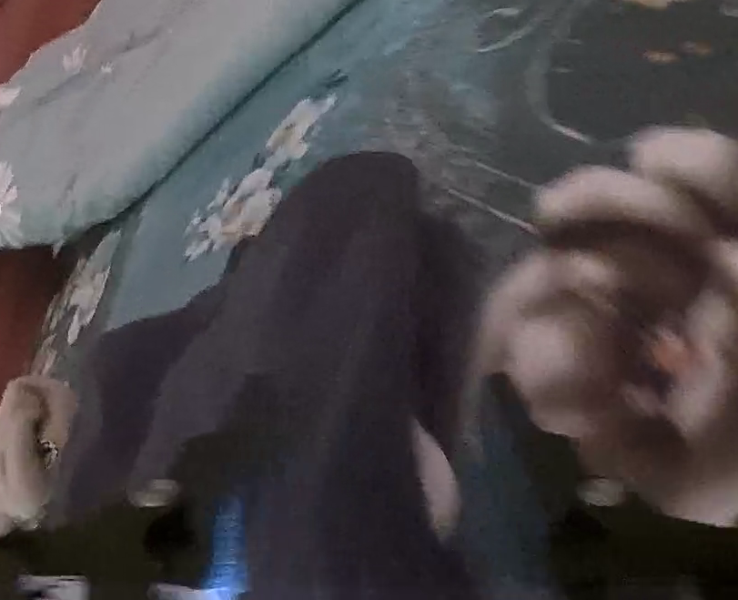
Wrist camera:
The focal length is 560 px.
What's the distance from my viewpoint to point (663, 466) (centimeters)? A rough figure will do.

approx. 14 cm

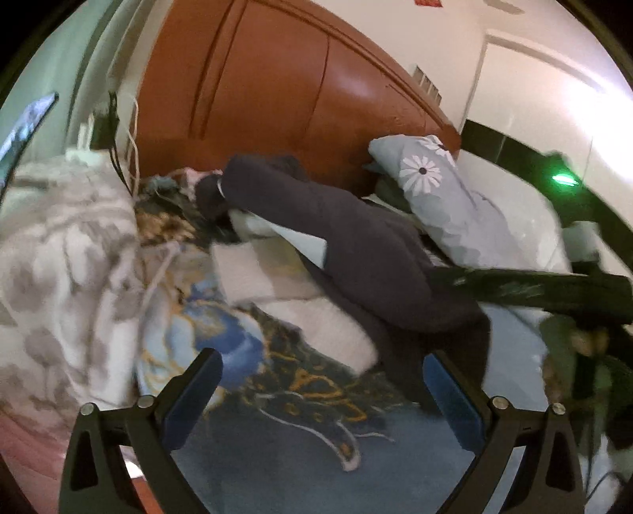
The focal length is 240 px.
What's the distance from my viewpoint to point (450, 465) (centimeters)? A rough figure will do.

approx. 13 cm

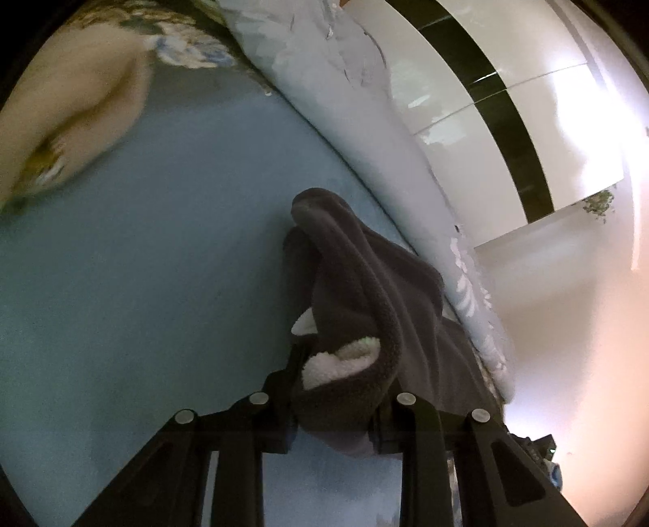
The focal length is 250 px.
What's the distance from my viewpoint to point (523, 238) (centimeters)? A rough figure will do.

approx. 258 cm

